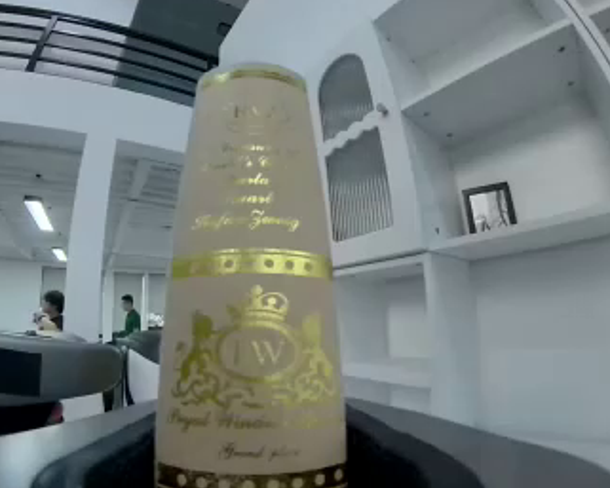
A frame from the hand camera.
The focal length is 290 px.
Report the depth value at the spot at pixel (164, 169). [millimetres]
2498 millimetres
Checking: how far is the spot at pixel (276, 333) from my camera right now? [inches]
2.9 inches
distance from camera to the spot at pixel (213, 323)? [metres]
0.073 metres
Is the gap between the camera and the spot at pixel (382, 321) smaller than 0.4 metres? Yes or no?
no
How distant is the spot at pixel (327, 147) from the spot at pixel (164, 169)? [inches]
88.9 inches
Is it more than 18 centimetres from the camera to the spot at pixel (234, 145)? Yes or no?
no
